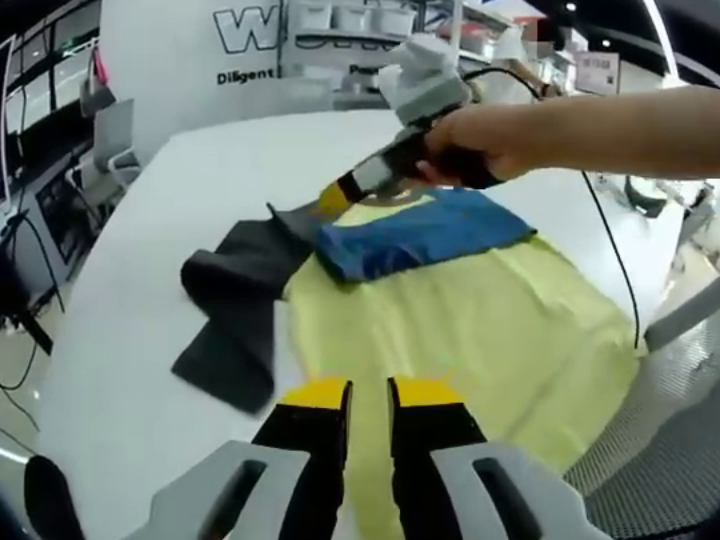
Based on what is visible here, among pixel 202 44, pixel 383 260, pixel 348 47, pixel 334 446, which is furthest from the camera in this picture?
pixel 348 47

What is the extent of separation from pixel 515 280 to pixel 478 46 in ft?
10.34

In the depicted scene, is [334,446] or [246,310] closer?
[334,446]

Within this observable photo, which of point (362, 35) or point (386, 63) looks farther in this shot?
point (386, 63)

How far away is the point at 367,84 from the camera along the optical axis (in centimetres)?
227.4

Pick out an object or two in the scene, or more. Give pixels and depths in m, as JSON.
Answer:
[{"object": "white table", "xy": [131, 320], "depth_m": 0.213}, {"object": "dark grey sleeve", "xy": [235, 314], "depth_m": 0.226}, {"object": "blue panel", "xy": [418, 234], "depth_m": 0.334}, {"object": "garment", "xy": [464, 320], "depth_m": 0.236}]

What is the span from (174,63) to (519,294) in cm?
278.8

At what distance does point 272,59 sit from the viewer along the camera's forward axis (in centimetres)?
194.5

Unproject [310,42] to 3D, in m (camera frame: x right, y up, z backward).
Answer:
(-0.478, 2.098, -1.961)

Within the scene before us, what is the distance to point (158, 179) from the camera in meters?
0.48

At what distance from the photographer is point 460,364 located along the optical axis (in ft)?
0.66

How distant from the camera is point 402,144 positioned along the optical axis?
21.6cm

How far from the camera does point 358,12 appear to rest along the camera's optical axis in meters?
1.52

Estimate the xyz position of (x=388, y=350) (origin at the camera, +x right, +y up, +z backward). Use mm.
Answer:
(22, -62, -212)

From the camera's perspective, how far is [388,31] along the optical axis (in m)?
1.63

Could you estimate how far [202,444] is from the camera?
14.4cm

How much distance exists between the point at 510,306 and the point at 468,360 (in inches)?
3.30

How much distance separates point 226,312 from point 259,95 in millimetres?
1282
